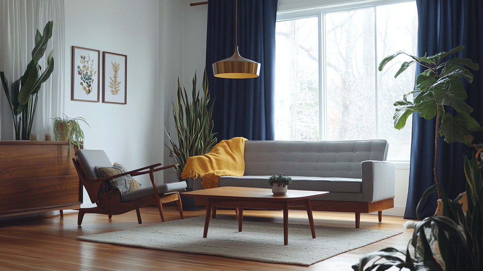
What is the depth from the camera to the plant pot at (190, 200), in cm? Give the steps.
Edge pixels: (191, 188), (191, 210)
Real span across the line of sight ≈ 27.7 cm
Span in the image = 210 − 188 = 22 px
Focal length ≈ 450 px
Distance from the camera = focal length × real span / span in the image = 450 × 27.7 / 22 = 566.6 cm
